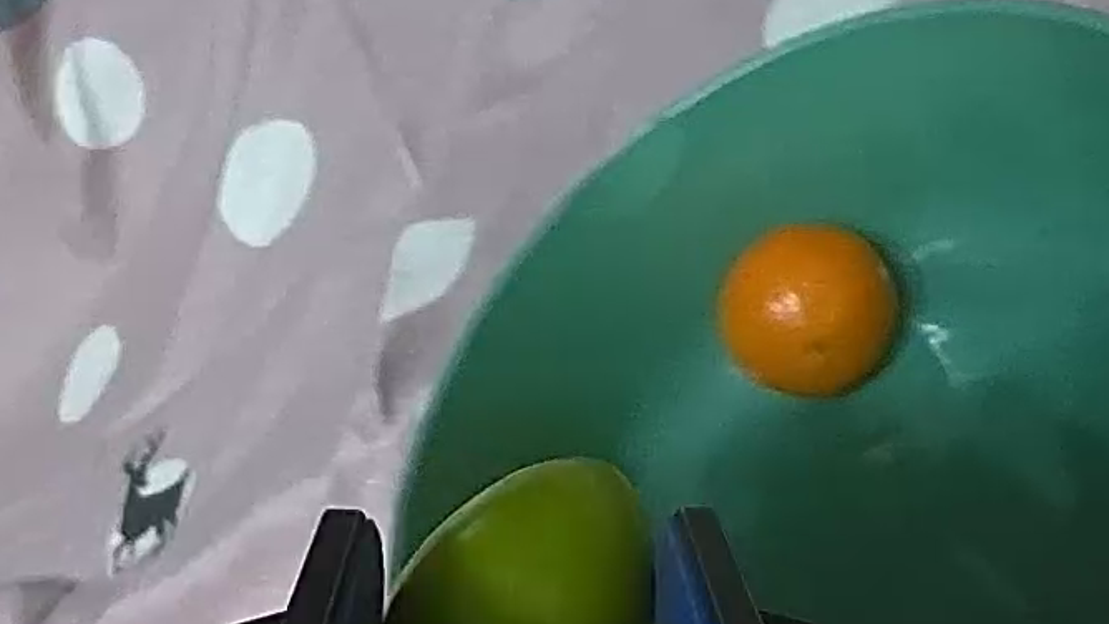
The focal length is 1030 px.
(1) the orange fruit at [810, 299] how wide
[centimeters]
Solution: 4.7
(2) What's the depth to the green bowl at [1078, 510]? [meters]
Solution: 0.204
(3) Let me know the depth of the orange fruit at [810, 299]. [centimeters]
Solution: 24.9
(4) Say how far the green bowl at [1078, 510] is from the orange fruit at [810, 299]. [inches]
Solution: 3.3
